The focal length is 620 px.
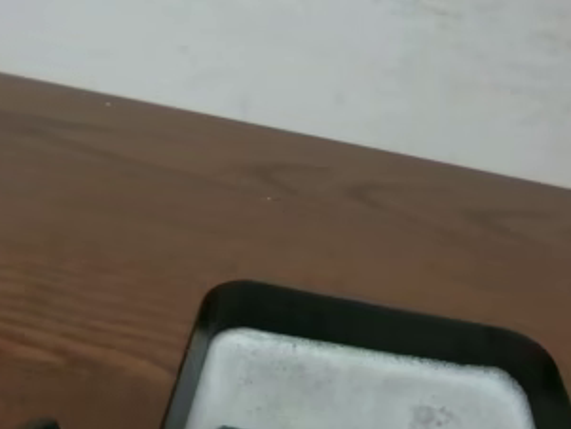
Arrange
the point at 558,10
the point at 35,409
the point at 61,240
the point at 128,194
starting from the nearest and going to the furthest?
the point at 35,409, the point at 61,240, the point at 128,194, the point at 558,10

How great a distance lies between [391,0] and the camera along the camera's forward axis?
0.532 m

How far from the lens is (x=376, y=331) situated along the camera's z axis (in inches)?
12.95

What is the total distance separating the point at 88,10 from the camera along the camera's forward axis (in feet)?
1.826

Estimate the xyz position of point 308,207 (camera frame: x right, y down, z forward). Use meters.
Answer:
(0.019, -0.005, 0.483)

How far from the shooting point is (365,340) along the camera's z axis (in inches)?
13.01

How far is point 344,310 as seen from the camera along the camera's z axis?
0.327 m

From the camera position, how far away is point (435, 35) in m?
0.544

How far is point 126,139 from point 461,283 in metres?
0.296

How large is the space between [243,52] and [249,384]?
1.150 feet

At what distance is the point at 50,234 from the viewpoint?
39.8 cm

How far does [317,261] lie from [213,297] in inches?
5.01

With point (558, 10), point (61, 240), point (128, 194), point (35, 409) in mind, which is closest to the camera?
point (35, 409)

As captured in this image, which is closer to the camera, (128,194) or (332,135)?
(128,194)

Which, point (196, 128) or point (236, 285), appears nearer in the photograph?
point (236, 285)

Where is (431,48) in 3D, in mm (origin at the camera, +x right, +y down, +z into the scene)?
(132, -149, 550)

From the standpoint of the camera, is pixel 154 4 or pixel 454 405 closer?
pixel 454 405

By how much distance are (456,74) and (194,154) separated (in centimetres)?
24.7

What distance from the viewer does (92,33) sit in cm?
56.6

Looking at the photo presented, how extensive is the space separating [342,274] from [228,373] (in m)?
0.136

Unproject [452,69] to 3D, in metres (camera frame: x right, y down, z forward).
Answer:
(0.153, -0.132, 0.557)

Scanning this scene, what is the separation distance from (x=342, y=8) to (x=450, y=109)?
5.40 inches

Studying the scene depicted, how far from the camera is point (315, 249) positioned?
17.09 inches
